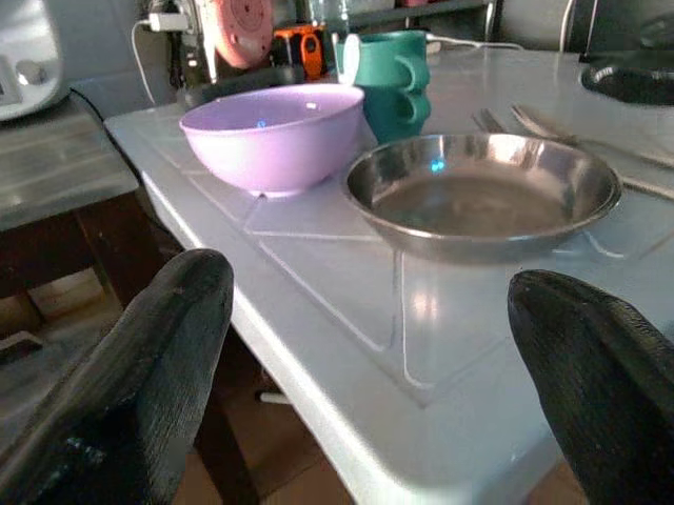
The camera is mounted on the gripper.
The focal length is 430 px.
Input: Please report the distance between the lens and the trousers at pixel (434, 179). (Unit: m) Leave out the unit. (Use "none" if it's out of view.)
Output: none
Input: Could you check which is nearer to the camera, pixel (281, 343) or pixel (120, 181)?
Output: pixel (281, 343)
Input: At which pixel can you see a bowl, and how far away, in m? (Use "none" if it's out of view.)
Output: (273, 136), 0.275 m
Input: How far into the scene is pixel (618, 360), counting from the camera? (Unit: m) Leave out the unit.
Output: 0.064
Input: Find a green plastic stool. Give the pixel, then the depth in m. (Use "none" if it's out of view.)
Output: none
